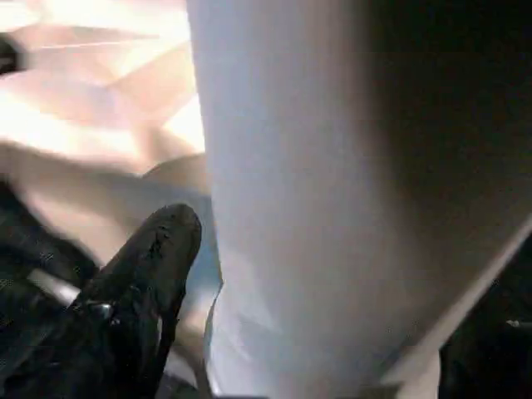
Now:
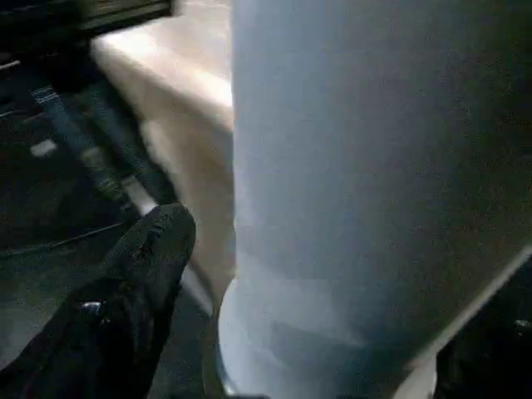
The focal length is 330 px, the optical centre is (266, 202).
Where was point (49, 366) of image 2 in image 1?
on the gripper
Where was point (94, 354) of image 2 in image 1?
on the gripper
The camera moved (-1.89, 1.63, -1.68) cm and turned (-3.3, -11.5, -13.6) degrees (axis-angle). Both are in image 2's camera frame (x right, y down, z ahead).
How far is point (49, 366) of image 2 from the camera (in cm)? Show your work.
Same point in image 1: it moves with the camera, so can't triangulate
Depth ≈ 5.3 cm
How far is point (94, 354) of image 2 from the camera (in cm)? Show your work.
Same point in image 1: it moves with the camera, so can't triangulate
Depth ≈ 5.8 cm
